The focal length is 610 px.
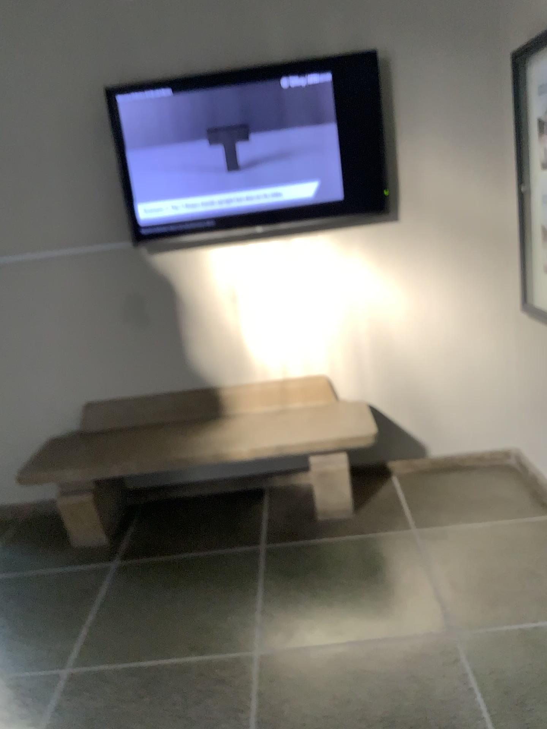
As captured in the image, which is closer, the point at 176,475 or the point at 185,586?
the point at 185,586

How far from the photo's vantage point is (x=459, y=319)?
3189 mm

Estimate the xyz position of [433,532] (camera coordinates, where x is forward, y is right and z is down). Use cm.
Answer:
(274, 71, 76)

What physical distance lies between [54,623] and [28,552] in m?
0.72

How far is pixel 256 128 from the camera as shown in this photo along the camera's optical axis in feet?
9.45

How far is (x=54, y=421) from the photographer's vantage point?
3.37 meters

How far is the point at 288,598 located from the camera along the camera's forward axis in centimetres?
243

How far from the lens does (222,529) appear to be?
3.01 meters

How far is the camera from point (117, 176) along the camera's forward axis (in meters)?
3.02

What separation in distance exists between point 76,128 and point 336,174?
127 centimetres

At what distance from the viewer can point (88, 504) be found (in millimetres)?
3219

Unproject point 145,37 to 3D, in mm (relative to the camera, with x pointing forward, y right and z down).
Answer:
(2865, -603, -1518)

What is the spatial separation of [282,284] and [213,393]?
26.9 inches

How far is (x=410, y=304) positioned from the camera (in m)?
3.18

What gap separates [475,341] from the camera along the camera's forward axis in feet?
10.6

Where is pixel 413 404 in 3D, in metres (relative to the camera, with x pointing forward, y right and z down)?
(3.32, 0.75, 0.23)

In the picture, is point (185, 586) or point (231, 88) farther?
point (231, 88)

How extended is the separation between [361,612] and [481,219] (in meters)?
1.94

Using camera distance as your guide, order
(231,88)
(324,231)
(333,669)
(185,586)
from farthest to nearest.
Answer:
(324,231)
(231,88)
(185,586)
(333,669)

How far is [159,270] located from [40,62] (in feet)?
3.63

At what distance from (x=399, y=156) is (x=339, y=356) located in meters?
1.04

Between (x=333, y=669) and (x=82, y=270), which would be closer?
(x=333, y=669)

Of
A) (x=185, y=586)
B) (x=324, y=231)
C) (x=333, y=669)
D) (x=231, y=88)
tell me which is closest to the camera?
(x=333, y=669)
